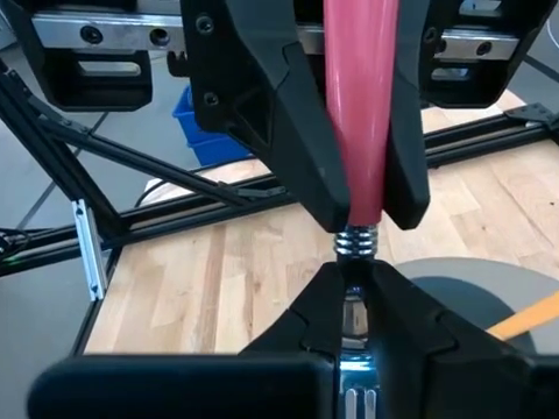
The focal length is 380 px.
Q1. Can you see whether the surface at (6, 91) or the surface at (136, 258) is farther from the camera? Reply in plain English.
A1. Between the surface at (6, 91) and the surface at (136, 258), the greater distance from the camera belongs to the surface at (136, 258).

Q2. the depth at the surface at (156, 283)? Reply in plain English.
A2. From the viewpoint of this photo, the surface at (156, 283) is 580 mm away.

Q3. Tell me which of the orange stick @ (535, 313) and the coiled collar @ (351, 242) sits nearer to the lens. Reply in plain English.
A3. In the depth comparison of the orange stick @ (535, 313) and the coiled collar @ (351, 242), the closer one is the coiled collar.

